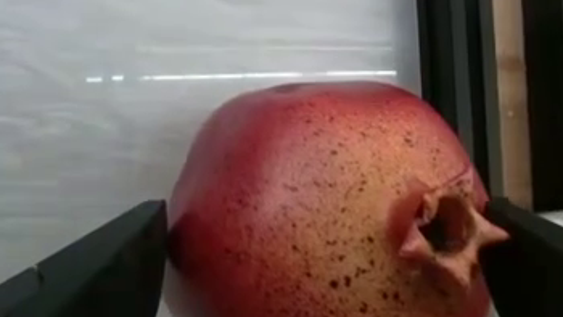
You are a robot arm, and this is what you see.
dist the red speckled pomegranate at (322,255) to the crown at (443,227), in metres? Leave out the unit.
0.024

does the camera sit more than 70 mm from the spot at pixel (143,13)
Yep.

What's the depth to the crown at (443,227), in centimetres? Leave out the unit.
9.9

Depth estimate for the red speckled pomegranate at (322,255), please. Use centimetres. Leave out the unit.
9.4

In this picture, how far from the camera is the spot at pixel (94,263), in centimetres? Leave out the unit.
7.6

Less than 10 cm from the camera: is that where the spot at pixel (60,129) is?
Nope.

